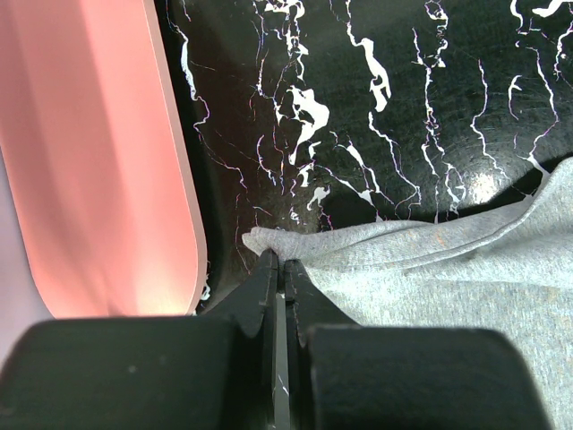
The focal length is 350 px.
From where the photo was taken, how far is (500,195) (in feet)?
0.753

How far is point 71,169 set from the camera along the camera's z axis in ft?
0.964

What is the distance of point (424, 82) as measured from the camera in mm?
237

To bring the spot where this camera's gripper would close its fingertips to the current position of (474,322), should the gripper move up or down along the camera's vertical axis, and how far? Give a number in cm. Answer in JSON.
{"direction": "down", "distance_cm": 5.2}

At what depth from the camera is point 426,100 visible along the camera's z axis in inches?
9.35

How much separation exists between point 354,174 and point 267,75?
0.333 ft

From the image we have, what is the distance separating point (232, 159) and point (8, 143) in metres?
0.213

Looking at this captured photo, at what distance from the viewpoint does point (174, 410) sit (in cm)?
2.9

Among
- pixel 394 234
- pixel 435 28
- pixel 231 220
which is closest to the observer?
pixel 394 234

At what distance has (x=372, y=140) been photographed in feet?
0.821

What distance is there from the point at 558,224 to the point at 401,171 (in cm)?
10.0

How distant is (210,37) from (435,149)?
19.5cm

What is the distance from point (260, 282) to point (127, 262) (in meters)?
0.217

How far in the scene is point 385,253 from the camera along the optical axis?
8.16 inches

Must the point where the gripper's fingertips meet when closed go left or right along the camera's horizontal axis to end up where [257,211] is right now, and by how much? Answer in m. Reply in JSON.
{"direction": "left", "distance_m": 0.022}

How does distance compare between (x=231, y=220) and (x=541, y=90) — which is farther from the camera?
(x=231, y=220)

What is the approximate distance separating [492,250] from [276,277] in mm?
168

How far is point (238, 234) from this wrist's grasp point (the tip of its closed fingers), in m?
0.143

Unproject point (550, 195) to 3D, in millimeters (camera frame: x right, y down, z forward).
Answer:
(162, -14, 214)

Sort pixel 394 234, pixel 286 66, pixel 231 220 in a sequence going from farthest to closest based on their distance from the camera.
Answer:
pixel 231 220 > pixel 286 66 > pixel 394 234

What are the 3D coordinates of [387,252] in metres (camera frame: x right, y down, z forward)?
(0.059, 0.020, 0.207)

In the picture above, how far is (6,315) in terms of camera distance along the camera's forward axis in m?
0.292

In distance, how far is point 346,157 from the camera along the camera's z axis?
10.10 inches

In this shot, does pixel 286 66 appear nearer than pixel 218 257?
Yes

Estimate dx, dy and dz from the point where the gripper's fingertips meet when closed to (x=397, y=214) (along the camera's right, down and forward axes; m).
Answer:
(0.081, -0.022, 0.100)

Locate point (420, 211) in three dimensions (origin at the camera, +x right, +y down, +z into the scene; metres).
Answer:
(0.093, -0.005, 0.245)

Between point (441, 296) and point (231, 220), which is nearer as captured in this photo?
point (441, 296)
